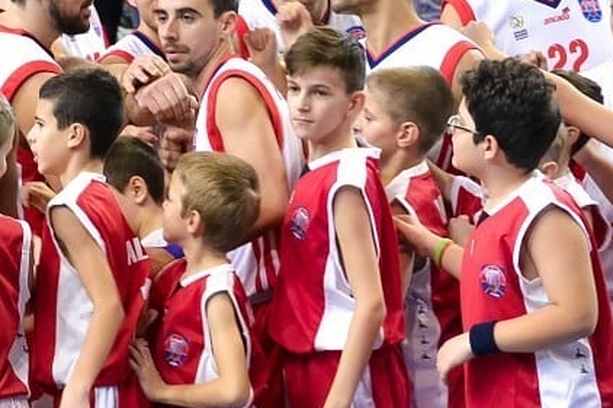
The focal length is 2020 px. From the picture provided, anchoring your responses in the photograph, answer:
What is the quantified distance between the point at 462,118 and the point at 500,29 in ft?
4.23

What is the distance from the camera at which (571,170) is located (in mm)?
6502

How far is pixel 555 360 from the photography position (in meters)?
5.34

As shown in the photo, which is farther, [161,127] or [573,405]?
[161,127]

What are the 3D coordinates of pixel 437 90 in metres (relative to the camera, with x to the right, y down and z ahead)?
(0.37, -0.32, 5.76)

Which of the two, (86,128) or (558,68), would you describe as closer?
(86,128)

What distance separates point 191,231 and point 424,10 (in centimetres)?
1137

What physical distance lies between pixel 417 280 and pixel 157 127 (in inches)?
37.6

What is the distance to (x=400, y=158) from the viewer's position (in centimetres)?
587

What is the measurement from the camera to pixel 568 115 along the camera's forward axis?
5.85 metres

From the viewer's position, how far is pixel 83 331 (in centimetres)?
557

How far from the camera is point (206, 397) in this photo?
5.38 m

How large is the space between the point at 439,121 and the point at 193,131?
0.77 meters

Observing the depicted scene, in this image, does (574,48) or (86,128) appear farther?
(574,48)

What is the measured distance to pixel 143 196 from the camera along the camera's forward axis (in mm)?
5799

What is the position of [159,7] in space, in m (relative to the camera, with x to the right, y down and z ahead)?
(-0.44, -0.59, 6.02)

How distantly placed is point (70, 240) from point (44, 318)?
0.97ft

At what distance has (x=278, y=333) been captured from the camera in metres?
5.70

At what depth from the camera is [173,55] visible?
6051 mm

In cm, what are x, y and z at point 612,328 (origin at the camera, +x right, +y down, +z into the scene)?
(84, 34, 555)

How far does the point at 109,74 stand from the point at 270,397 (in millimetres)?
1029
